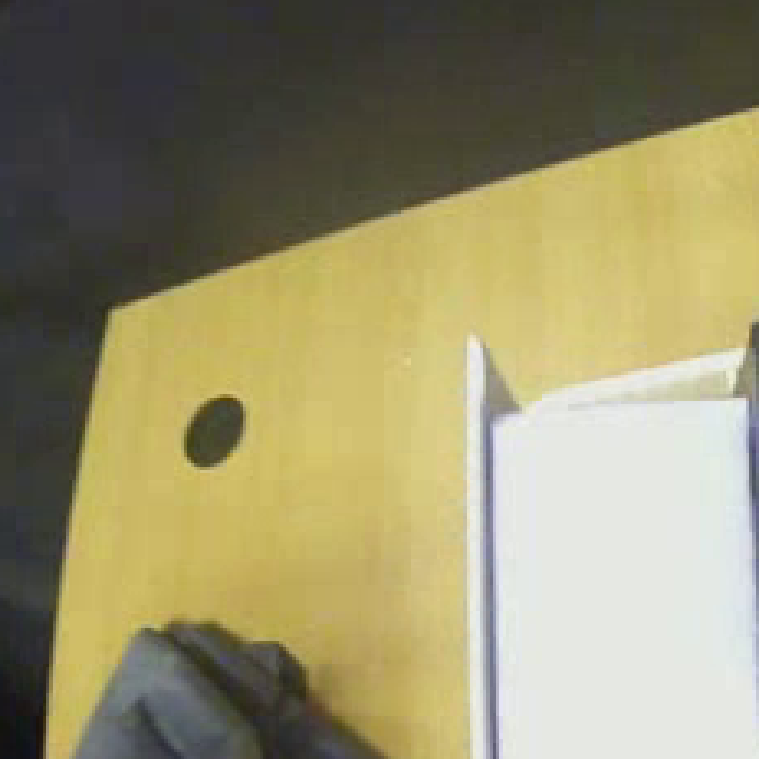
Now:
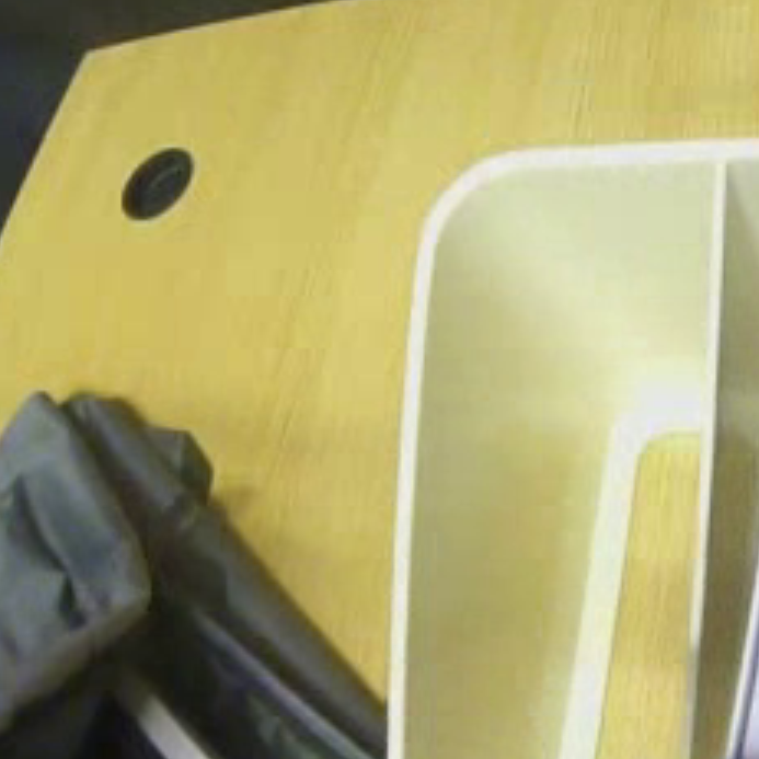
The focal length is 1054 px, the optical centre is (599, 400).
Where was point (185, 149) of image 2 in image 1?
[232, 395]
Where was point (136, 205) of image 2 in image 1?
[198, 453]
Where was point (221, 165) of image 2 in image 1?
[270, 406]
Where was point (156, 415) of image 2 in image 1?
[249, 632]
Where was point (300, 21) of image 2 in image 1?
[308, 254]
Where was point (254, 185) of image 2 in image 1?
[304, 421]
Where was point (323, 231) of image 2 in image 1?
[384, 448]
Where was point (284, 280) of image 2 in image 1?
[350, 504]
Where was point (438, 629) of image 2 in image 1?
out of view
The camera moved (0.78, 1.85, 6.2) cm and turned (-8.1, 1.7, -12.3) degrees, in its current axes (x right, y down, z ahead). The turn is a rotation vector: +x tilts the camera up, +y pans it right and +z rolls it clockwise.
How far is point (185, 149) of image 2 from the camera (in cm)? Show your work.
Match in image 1: (232, 395)
Lens distortion: too large to triangulate
Depth ≈ 61.3 cm
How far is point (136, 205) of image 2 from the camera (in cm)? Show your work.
Match in image 1: (198, 453)
Lens distortion: too large to triangulate
Depth ≈ 61.0 cm
